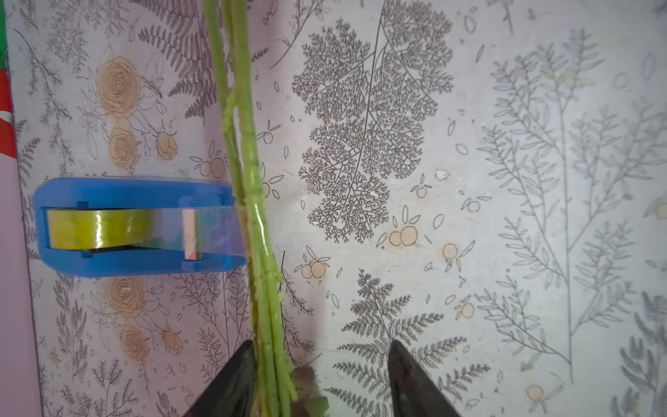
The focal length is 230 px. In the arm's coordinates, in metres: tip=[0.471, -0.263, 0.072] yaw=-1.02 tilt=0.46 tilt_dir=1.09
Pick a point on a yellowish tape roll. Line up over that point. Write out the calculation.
Yellowish tape roll: pixel (80, 229)
Where the gripper would land: (346, 296)
Gap right in the picture ~ -0.125 m
Gap up in the picture ~ 0.043 m
Picture right, in the arm's axes = (cos(yaw), sin(yaw)) = (cos(-1.02), sin(-1.02)) = (0.523, -0.852)
Picture up, in the arm's axes = (-sin(yaw), cos(yaw)) = (0.852, 0.523)
Move = gap right * picture right + gap up * picture up = -0.125 * (0.523, -0.852) + 0.043 * (0.852, 0.523) = (-0.029, 0.129) m
New position = tip + move = (0.471, -0.263) + (-0.029, 0.129) = (0.442, -0.134) m
Distance to move = sqrt((-0.029)**2 + 0.129**2) = 0.132 m
Already lined up (within 0.02 m)? 0.132 >= 0.02, so no
